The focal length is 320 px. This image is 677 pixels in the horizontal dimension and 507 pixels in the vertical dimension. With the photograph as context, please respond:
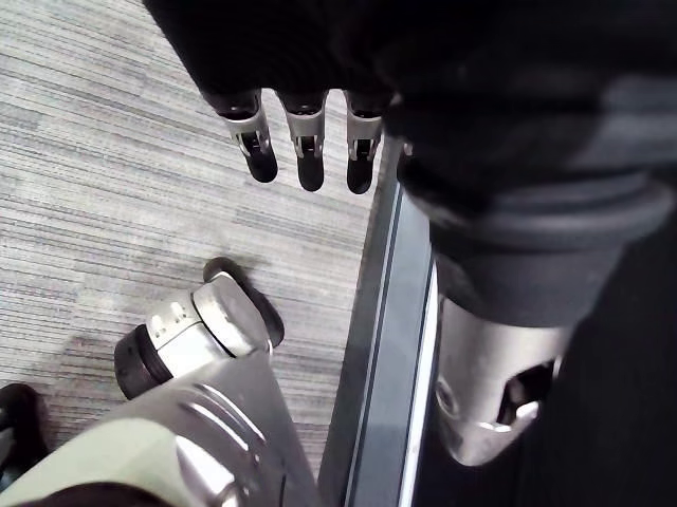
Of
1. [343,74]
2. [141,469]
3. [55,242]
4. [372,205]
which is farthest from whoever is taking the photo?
[372,205]

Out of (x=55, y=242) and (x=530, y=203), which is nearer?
(x=530, y=203)

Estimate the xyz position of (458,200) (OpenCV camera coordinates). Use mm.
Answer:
(23, -13, 65)

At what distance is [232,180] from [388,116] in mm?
573

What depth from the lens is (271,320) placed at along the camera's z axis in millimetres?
522

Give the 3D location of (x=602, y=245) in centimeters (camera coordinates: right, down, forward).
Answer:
(4.9, -0.3, 6.2)

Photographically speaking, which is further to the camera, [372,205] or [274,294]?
[372,205]

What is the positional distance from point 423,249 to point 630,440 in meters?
0.38

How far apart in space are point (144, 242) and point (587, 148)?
0.61 meters

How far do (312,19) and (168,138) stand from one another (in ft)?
1.97

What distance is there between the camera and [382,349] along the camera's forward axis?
0.51 metres

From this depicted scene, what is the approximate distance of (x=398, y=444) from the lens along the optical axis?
497 millimetres

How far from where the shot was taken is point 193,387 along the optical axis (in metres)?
0.20

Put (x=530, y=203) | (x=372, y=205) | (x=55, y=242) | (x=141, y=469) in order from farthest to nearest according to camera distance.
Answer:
(x=372, y=205) → (x=55, y=242) → (x=141, y=469) → (x=530, y=203)

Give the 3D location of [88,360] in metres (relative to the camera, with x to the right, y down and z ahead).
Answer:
(-0.399, 0.150, 0.493)

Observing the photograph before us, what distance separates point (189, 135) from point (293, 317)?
1.222 ft

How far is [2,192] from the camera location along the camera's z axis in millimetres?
473

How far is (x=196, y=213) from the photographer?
559mm

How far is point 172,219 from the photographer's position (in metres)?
0.55

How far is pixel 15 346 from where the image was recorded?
0.46 meters

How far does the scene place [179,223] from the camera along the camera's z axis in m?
0.55

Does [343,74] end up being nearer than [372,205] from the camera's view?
Yes

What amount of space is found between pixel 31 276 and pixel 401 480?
638mm
